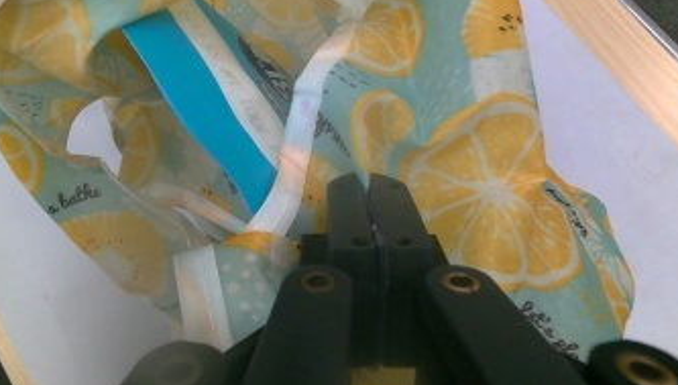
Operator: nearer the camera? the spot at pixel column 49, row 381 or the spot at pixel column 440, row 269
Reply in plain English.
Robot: The spot at pixel column 440, row 269, it seems.
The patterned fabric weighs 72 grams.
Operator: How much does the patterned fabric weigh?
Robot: 72 grams
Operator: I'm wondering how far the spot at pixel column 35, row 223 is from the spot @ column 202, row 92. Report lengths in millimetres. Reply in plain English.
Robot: Around 319mm, point to point.
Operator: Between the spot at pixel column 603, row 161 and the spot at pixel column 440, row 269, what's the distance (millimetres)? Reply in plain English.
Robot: The distance is about 345mm.
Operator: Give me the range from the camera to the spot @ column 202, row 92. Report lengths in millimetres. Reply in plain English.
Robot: About 91mm from the camera.
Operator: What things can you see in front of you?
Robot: Patterned fabric, white straps, a blue strip, a white surface with wooden edges, and your gripper
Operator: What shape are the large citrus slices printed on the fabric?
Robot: Round
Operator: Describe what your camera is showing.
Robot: Your dark gripper is closed over a crumpled piece of green fabric printed with yellow citrus slices, lying on a white surface with wooden edges.
